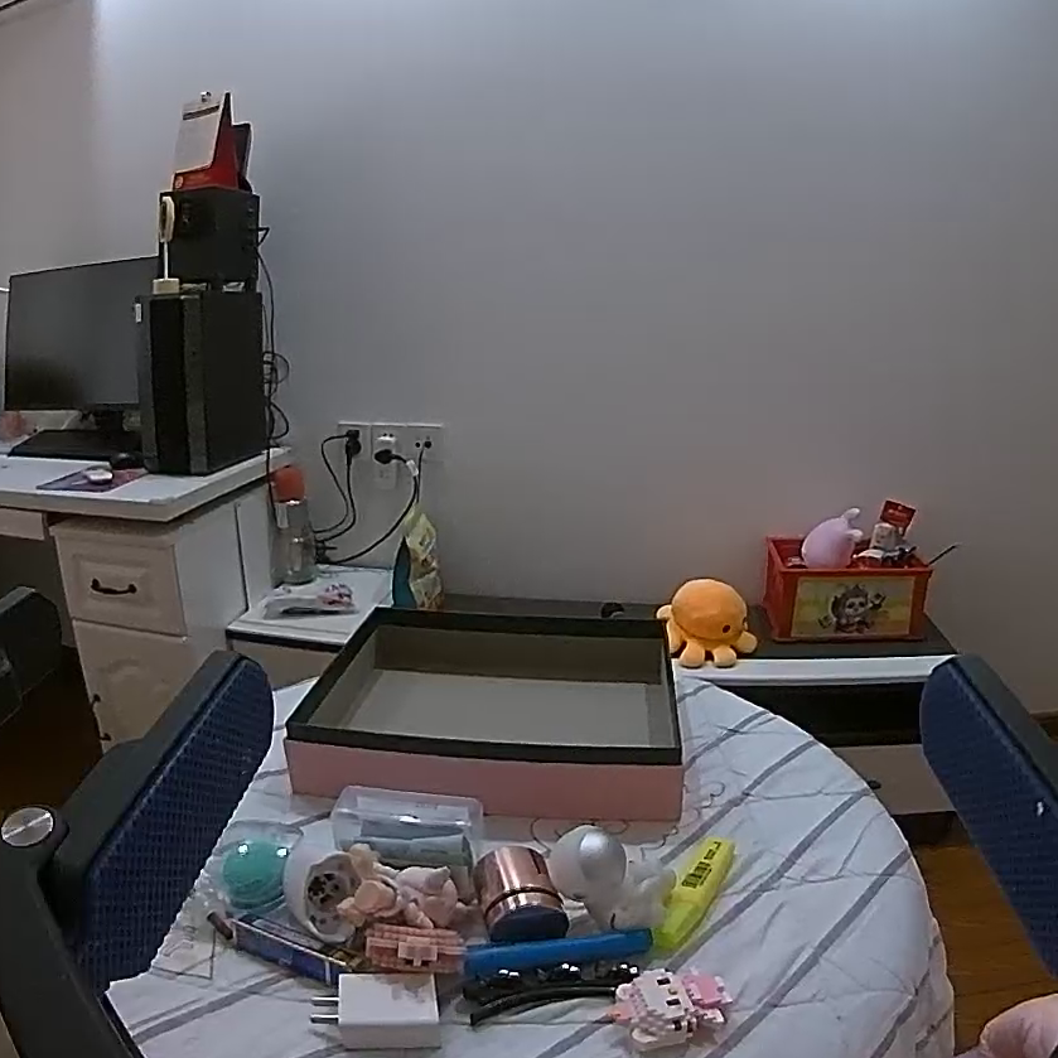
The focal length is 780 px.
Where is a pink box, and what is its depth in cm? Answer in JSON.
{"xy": [532, 718], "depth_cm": 62.6}
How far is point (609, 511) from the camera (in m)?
1.705
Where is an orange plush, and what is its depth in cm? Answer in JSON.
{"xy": [708, 614], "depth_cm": 142.3}
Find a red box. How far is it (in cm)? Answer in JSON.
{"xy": [855, 603], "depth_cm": 148.2}
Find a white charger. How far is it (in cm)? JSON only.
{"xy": [371, 1008], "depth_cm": 28.8}
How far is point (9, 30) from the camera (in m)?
1.642
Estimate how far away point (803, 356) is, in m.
1.628
